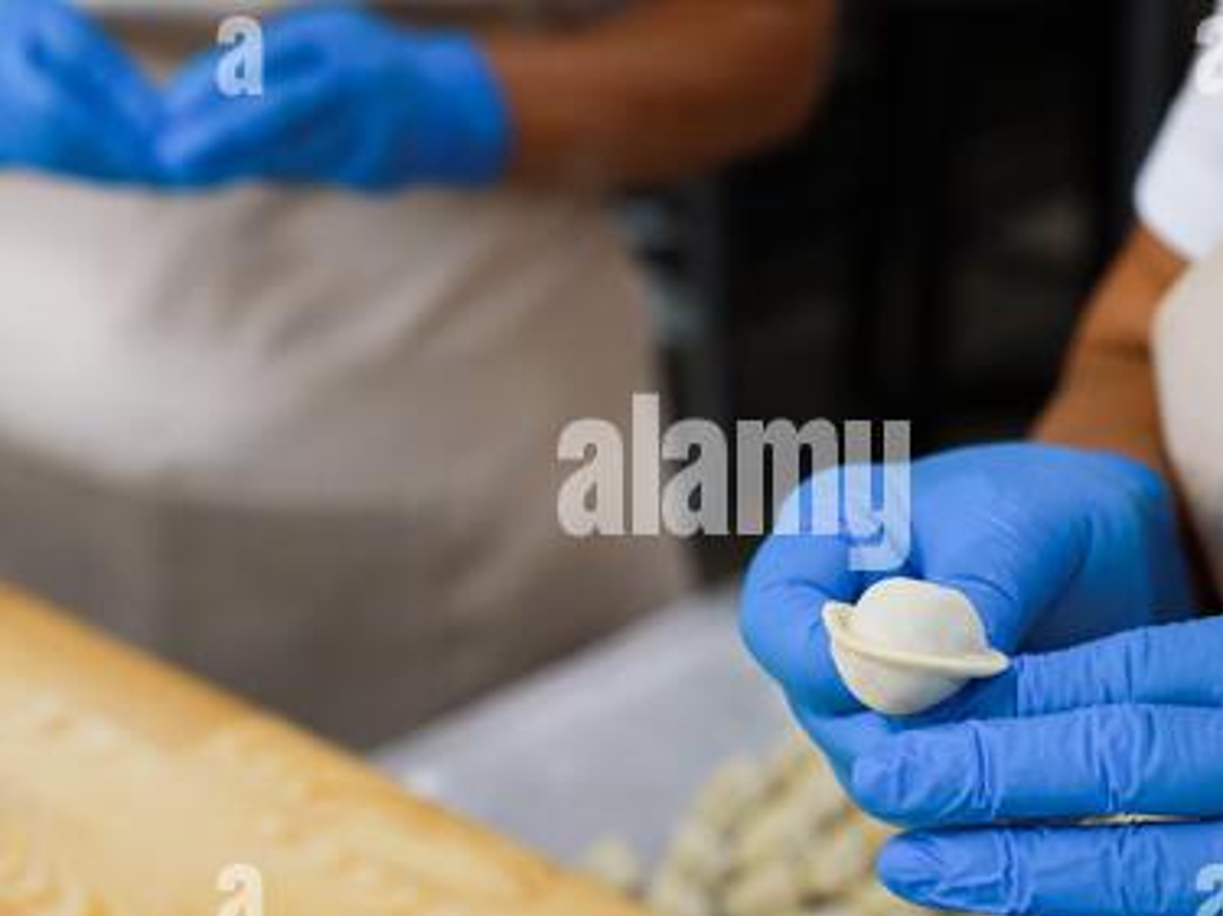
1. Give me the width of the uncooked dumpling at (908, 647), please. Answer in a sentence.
For the uncooked dumpling at (908, 647), the width is 0.038 meters.
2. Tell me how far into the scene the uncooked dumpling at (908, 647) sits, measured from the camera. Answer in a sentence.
In this image, the depth of the uncooked dumpling at (908, 647) is roughly 0.646 meters.
